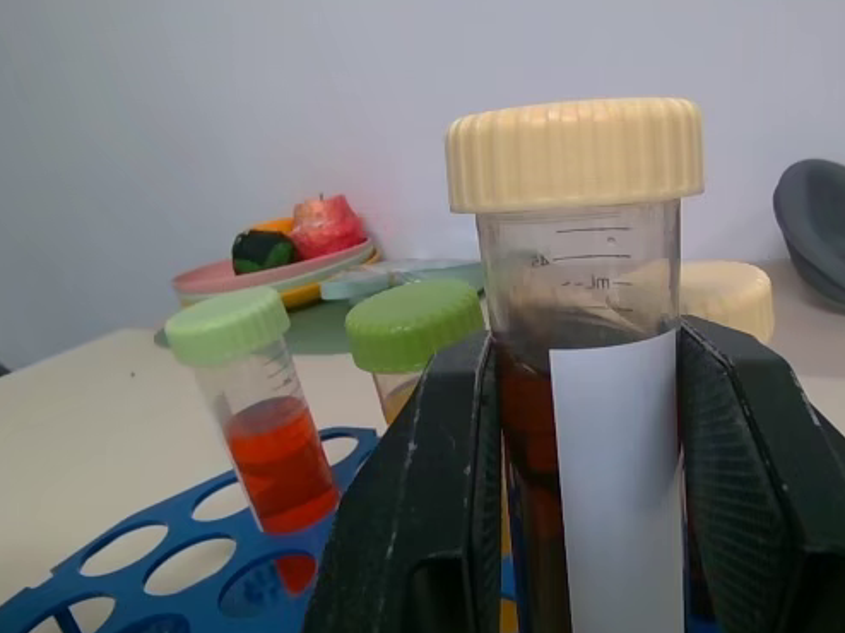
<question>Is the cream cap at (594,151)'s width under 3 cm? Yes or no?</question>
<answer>Yes</answer>
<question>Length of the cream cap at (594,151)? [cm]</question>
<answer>3.2 cm</answer>
